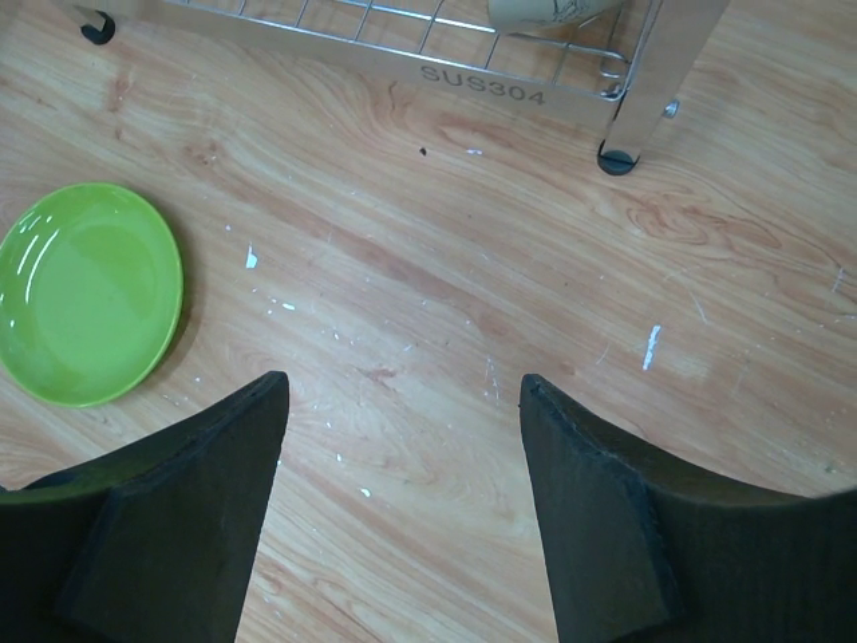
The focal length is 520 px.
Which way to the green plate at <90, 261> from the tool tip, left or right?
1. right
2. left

2

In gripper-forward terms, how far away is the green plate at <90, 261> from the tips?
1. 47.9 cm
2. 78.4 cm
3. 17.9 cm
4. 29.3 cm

3

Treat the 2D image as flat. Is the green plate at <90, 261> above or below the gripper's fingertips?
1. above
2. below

1

